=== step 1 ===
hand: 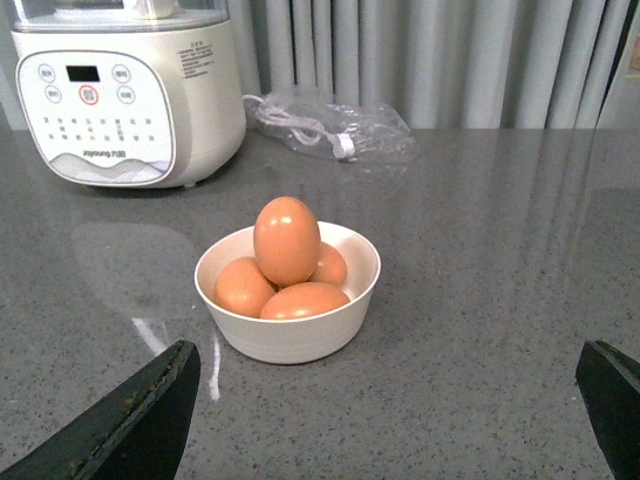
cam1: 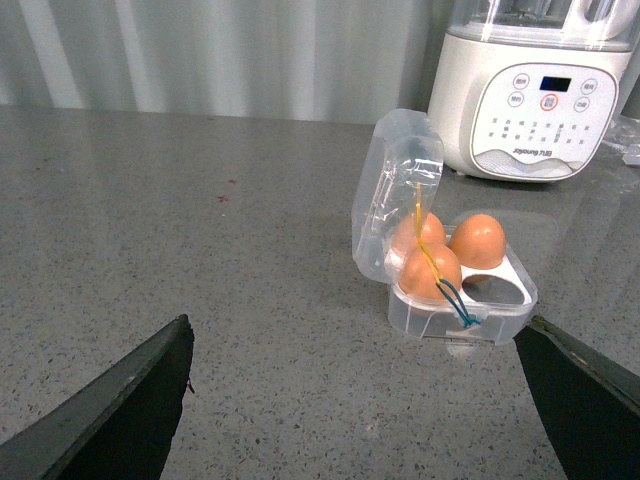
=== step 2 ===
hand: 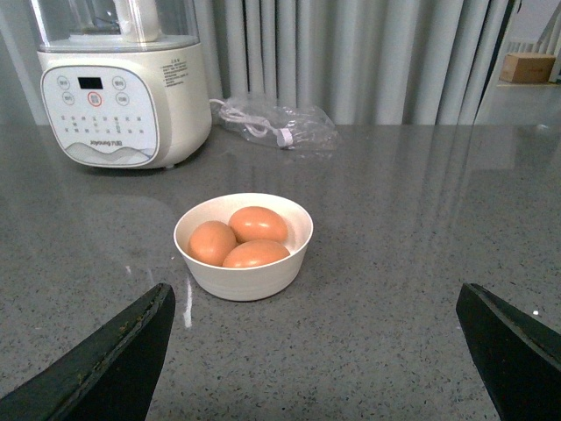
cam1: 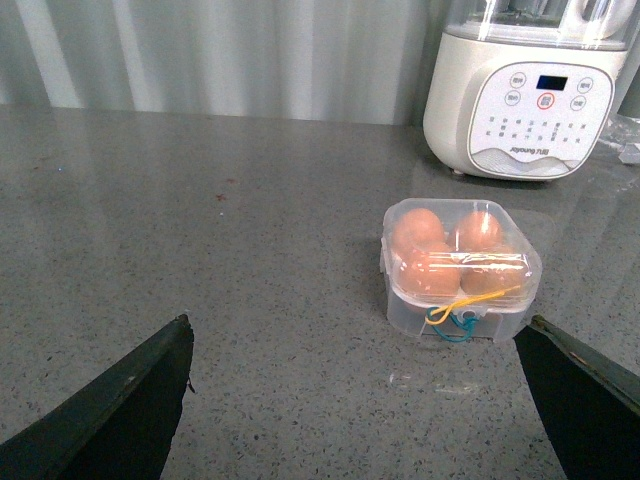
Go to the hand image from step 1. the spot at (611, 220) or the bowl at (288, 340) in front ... the bowl at (288, 340)
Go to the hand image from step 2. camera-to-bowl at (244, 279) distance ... 258 millimeters
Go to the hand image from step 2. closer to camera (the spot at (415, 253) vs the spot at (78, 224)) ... the spot at (415, 253)
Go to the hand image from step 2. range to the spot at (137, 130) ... 449 millimeters
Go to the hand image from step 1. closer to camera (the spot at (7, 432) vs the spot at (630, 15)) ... the spot at (7, 432)
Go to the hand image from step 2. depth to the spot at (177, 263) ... 329 millimeters
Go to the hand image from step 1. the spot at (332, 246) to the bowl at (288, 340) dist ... 95 millimeters
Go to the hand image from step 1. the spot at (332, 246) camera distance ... 338 millimeters
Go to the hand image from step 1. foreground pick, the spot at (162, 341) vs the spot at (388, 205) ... the spot at (162, 341)
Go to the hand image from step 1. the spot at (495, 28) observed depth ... 645 millimeters
